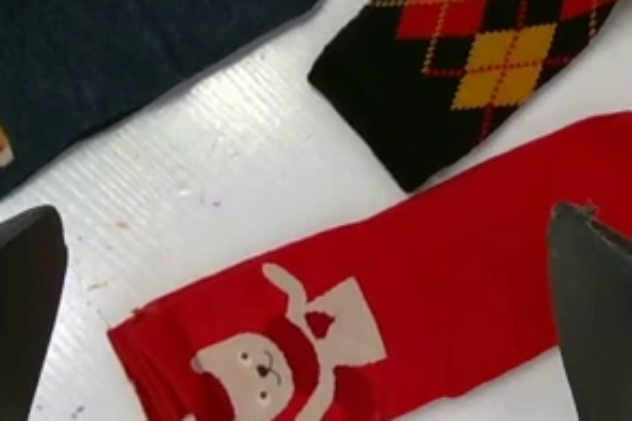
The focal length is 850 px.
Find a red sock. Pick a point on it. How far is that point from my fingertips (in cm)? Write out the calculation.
Where the fingertips would meet: at (301, 229), depth: about 14.9 cm
Red sock: at (422, 301), depth: about 34.8 cm
Ahead = object depth - fingertip depth = 34.8 - 14.9 = 19.9 cm
Right of the fingertips: about 4.3 cm
Down from the fingertips: about 5.4 cm
Straight-line distance = sqrt(ahead^2 + right^2 + down^2) = sqrt(19.9^2 + 4.3^2 + 5.4^2) = 21.1 cm
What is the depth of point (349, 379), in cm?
34.2
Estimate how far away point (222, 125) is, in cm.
36.9
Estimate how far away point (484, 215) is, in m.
0.35
